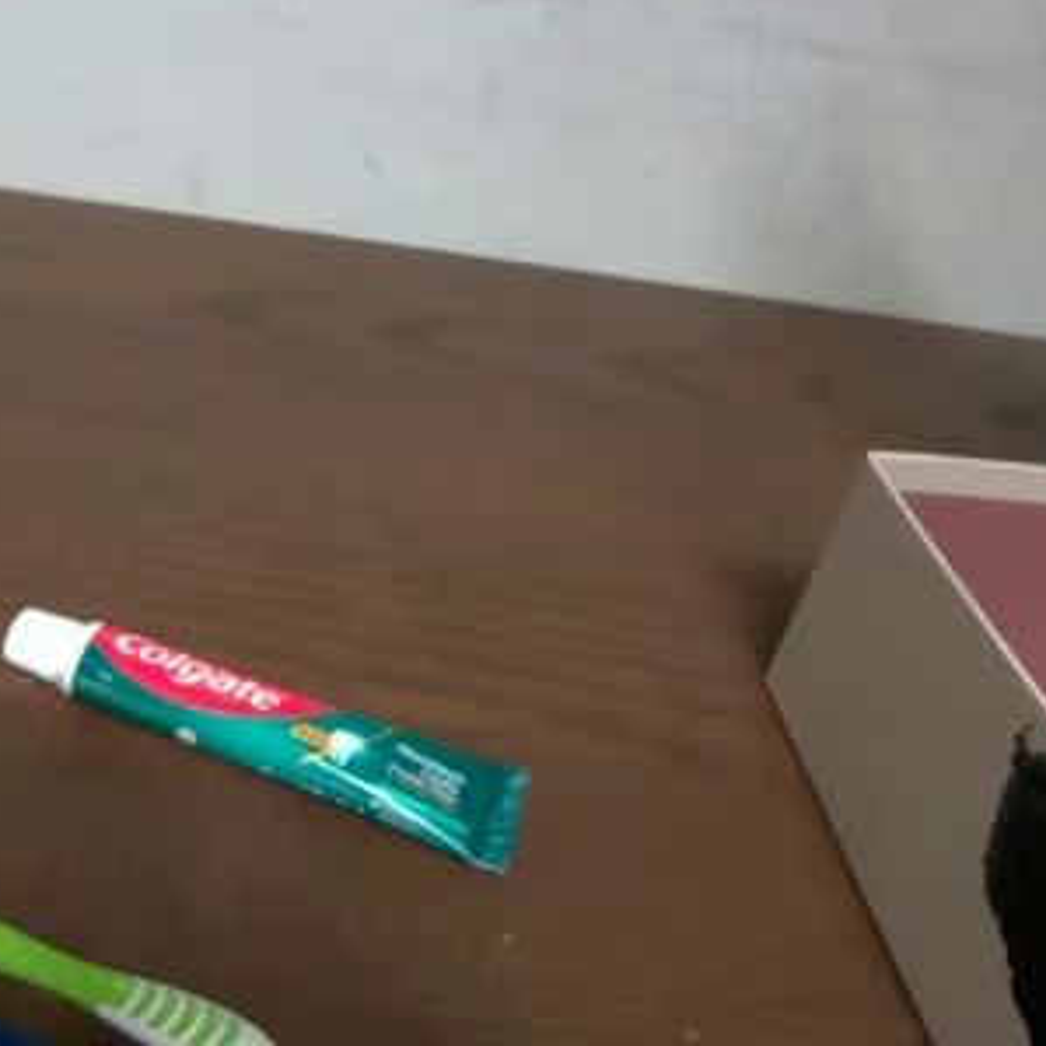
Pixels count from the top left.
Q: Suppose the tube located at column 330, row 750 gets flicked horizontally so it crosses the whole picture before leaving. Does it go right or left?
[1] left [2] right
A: 2
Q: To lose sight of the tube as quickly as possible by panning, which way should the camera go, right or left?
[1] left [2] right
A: 2
